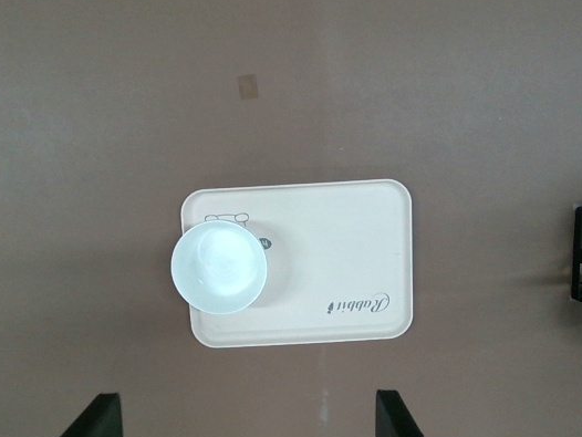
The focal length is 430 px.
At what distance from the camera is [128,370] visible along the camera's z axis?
595 mm

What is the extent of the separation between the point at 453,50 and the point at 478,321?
0.36 metres

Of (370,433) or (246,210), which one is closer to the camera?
(246,210)

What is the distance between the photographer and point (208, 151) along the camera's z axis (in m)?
0.57

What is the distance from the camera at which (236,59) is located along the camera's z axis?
21.84 inches

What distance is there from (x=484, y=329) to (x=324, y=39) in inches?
17.64

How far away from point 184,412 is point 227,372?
89 mm

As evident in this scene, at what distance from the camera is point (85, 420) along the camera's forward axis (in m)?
0.12

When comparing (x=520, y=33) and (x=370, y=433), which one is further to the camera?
(x=370, y=433)

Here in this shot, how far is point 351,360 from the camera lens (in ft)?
1.97

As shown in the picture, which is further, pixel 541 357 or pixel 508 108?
pixel 541 357

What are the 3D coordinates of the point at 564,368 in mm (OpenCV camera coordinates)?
(391, 215, 610)

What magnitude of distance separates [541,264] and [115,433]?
1.991ft

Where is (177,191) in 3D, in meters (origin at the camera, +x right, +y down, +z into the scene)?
(-0.152, -0.035, 0.571)

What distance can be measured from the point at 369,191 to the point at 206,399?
373mm

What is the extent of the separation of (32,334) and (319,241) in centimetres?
42.6

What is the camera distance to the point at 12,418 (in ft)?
1.96

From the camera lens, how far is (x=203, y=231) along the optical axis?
544 mm

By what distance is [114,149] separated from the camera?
0.56 m

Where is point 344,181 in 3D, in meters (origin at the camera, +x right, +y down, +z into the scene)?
(0.070, -0.048, 0.573)

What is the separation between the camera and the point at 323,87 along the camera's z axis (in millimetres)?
561
